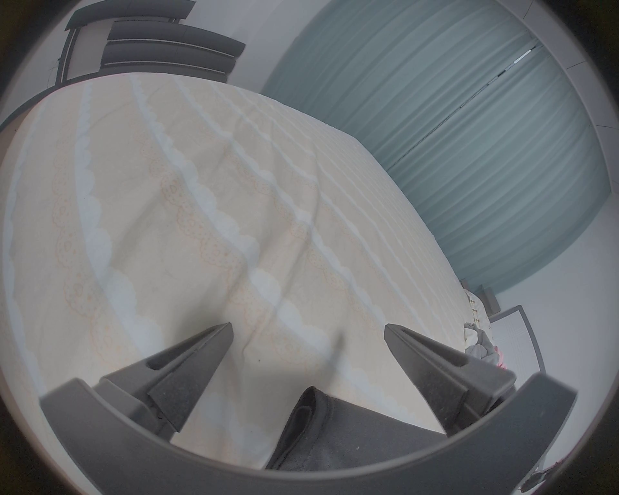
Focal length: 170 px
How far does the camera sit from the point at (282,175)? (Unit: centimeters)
18.3 centimeters.

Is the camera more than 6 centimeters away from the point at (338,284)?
Yes.

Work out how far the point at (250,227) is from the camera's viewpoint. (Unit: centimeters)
12.0 centimeters.

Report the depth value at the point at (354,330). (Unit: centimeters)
13.7 centimeters.

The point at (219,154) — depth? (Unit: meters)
0.136 meters.

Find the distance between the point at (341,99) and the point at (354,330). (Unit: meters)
1.758 meters.

